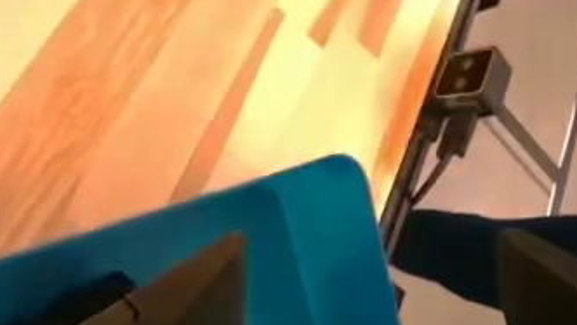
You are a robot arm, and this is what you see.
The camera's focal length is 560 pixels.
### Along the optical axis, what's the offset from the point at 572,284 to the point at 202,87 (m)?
approximately 0.25 meters

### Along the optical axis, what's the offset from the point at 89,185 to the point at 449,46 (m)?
approximately 0.17 meters

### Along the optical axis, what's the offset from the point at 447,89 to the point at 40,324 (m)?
approximately -0.17 meters

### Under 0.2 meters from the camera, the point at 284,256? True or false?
false

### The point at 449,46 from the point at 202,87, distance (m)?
approximately 0.23 meters

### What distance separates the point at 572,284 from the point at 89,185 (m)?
approximately 0.25 meters

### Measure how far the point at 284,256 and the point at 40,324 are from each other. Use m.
approximately 0.14 meters

